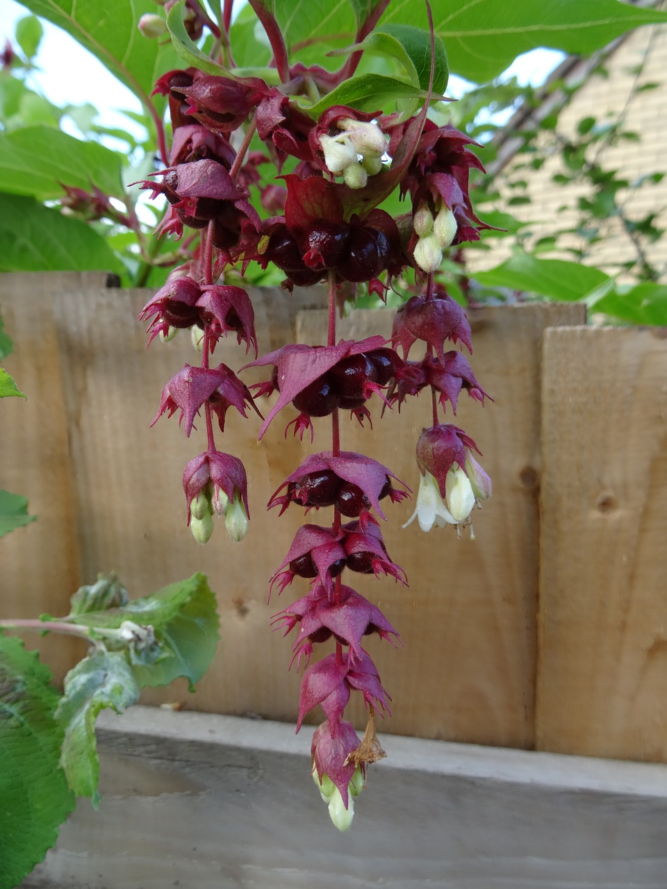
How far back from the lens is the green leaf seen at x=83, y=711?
about 8.7 inches
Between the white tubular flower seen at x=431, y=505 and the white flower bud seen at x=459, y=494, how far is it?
about 0.4 inches
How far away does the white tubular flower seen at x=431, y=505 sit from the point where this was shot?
about 6.8 inches
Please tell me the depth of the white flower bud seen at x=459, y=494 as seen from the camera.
about 6.4 inches
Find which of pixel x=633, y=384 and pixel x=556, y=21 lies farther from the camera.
pixel x=633, y=384
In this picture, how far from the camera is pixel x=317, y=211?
about 5.9 inches
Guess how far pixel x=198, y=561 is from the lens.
about 11.1 inches
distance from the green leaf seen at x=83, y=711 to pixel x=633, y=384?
about 7.9 inches
